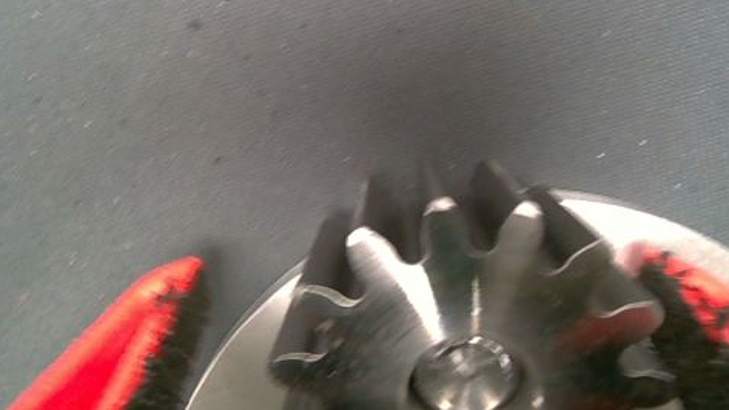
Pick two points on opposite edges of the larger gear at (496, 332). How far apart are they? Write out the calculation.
Actual size ≈ 4.5 cm
Edge pixels: (281, 332), (651, 332)
Apparent size = 651 - 281 = 370 px
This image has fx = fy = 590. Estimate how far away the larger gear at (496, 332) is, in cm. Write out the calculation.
Distance = focal length × actual size / apparent size = 590 × 4.5 / 370 = 7.2 cm
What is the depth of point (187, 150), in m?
0.107
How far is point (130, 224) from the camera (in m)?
0.109
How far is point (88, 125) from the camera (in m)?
0.106
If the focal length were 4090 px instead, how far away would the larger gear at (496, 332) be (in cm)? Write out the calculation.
Distance = focal length × actual size / apparent size = 4090 × 4.5 / 370 = 49.7 cm
